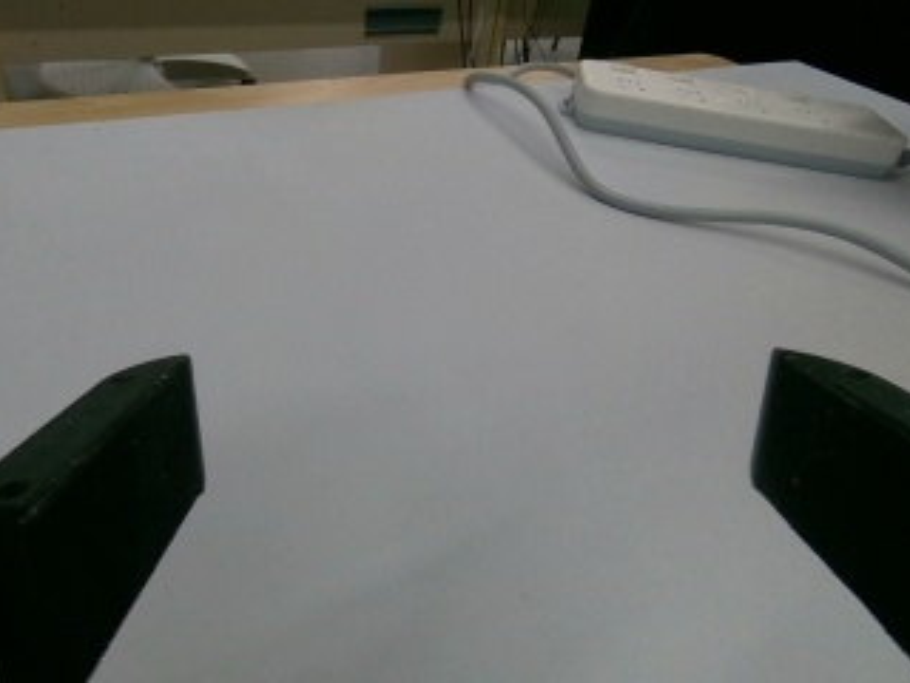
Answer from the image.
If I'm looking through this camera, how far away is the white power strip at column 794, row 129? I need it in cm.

40.4 centimetres.

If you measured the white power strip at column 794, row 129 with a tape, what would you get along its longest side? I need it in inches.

8.7 inches.

